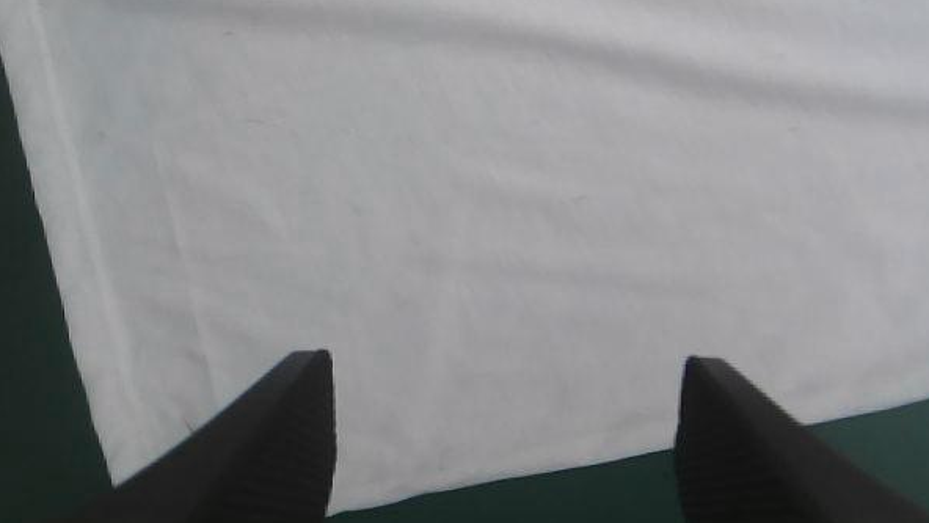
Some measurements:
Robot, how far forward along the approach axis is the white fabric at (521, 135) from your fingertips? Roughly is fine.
16 centimetres
